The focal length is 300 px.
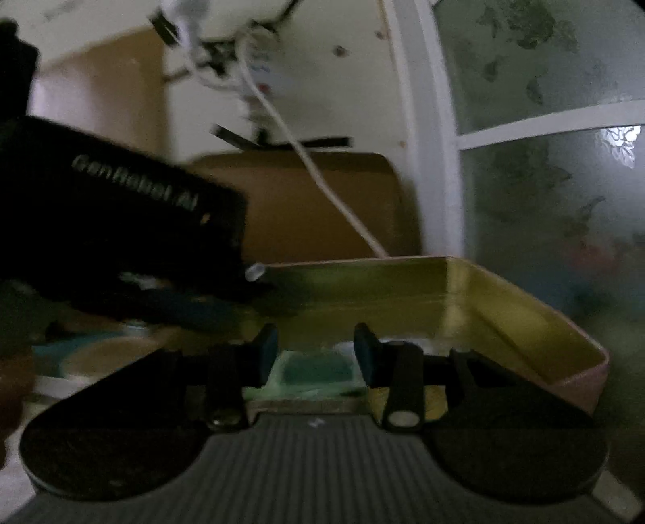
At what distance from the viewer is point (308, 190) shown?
1.381 ft

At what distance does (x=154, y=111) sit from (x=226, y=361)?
0.47 m

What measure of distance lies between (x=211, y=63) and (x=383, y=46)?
0.31 metres

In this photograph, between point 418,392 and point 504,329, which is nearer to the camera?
point 418,392

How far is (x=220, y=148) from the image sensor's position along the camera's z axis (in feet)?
1.42

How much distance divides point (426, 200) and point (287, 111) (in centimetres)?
26.5

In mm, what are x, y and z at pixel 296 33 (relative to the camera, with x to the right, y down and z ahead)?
(-31, -389, 415)

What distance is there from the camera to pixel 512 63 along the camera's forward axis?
243 mm

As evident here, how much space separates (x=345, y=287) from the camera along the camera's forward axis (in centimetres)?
39.7

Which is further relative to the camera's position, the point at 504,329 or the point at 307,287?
the point at 307,287

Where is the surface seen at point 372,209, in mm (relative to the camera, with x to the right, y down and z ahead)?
(84, -69, 424)

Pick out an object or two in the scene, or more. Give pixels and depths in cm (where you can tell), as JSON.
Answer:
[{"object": "window", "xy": [544, 202]}, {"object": "tin", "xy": [503, 307], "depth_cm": 24.6}, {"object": "board", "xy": [289, 206], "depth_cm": 42.3}, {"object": "cord", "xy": [323, 181]}, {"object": "green pack", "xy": [317, 369]}]

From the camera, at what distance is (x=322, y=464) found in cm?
4.5

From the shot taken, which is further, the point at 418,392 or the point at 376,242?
the point at 376,242

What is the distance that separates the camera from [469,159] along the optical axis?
0.38m

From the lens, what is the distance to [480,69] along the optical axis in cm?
30.1

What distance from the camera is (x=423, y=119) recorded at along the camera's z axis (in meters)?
0.43

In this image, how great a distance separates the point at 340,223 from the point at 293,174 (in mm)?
97
